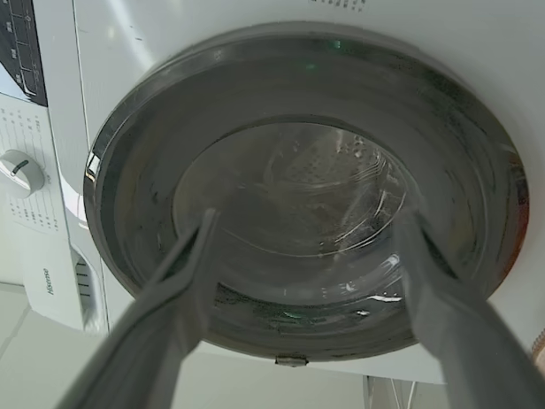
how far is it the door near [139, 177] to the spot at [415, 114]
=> about 11.1in
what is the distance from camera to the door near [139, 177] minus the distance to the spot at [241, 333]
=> about -6.6in
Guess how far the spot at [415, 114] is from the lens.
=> about 15.0in
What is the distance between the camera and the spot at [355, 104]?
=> about 15.2in
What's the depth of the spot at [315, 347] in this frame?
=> about 24.7in
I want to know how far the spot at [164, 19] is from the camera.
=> about 15.1in
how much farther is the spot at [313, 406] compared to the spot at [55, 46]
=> about 38.1in
